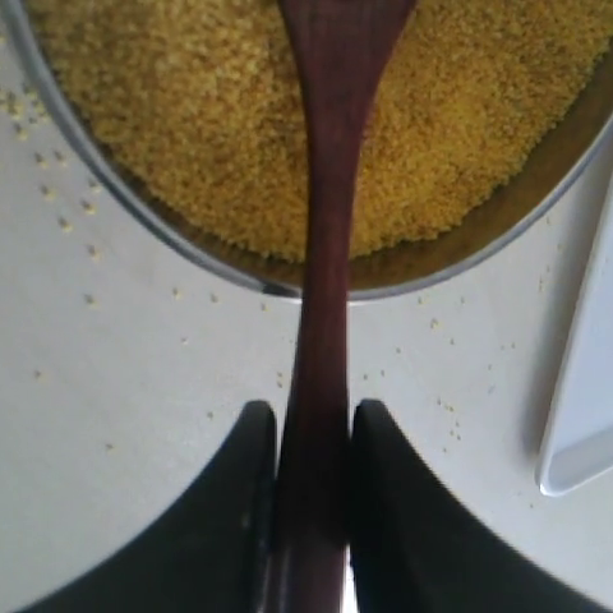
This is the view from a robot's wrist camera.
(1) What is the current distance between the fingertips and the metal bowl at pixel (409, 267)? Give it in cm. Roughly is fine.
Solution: 4 cm.
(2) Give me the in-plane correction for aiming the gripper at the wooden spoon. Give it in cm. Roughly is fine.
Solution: Right by 1 cm, up by 7 cm.
